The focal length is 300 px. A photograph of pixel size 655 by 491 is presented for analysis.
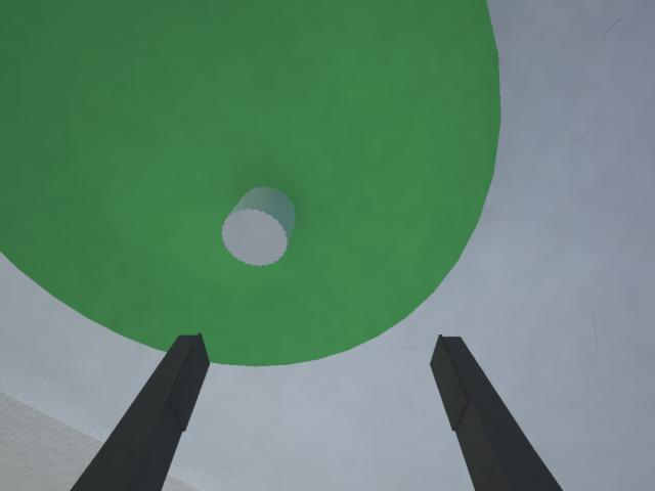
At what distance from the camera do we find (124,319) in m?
0.192

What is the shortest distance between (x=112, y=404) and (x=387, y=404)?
25.6 centimetres

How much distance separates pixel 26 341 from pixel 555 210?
38.3 centimetres

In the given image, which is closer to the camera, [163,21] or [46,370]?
[163,21]

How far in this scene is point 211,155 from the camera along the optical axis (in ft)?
0.495

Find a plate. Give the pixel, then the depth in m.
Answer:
(225, 122), 0.142 m

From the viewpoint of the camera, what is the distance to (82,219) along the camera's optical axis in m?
0.170

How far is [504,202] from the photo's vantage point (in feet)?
0.522

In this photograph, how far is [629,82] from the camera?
12.8cm

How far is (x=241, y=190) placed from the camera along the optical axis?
0.524 ft

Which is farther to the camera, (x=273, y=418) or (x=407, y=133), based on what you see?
(x=273, y=418)

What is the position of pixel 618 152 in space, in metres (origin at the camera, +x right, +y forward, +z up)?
(0.137, 0.143, 0.044)

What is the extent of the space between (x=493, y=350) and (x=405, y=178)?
0.505 ft

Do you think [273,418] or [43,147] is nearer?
[43,147]

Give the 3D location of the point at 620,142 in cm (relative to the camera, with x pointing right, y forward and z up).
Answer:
(13.6, 14.1, 4.8)

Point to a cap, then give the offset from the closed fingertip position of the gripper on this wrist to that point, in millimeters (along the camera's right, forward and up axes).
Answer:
(259, 226), offset (-29, 23, 48)

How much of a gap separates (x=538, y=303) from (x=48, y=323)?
349mm

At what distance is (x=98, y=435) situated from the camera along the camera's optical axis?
1.052 ft

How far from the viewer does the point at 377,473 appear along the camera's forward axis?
0.330m
